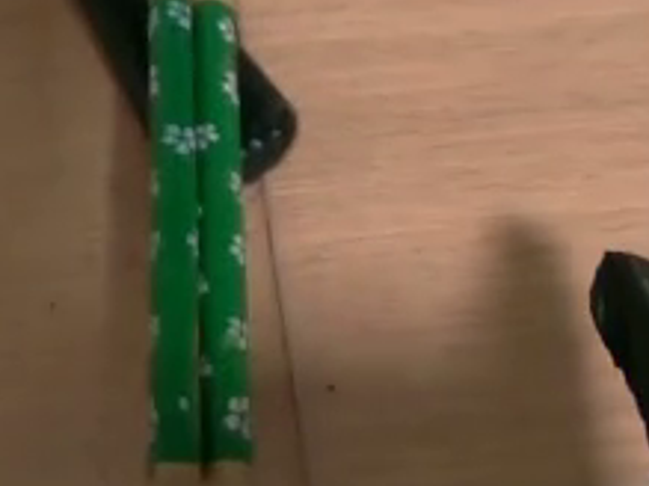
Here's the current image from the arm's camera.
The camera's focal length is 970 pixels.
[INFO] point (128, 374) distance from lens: 6.0 inches
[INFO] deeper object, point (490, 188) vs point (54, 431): point (490, 188)
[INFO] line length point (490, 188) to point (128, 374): 2.8 inches
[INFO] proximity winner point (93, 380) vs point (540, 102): point (93, 380)
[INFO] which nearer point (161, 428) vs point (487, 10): point (161, 428)
